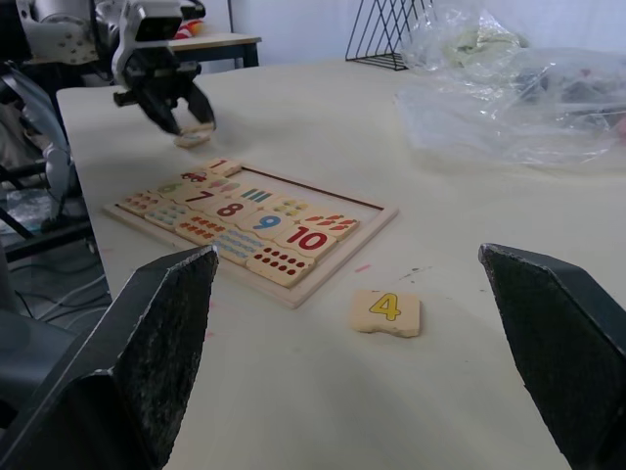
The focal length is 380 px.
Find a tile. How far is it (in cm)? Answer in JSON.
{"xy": [379, 310], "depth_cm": 19.8}
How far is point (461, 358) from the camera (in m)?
0.175
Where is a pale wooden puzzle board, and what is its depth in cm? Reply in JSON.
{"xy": [375, 215], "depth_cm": 28.7}
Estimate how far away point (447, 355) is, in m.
0.176
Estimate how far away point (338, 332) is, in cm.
19.1
